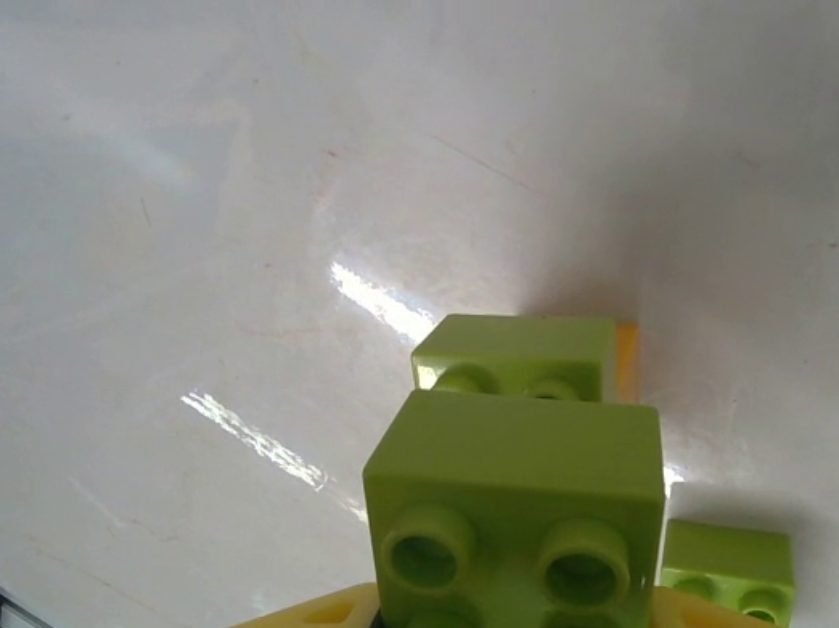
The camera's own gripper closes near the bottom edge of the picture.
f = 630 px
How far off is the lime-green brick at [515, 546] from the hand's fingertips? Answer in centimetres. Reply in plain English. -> Right now, the lime-green brick at [515, 546] is 2.9 centimeters from the gripper tips.
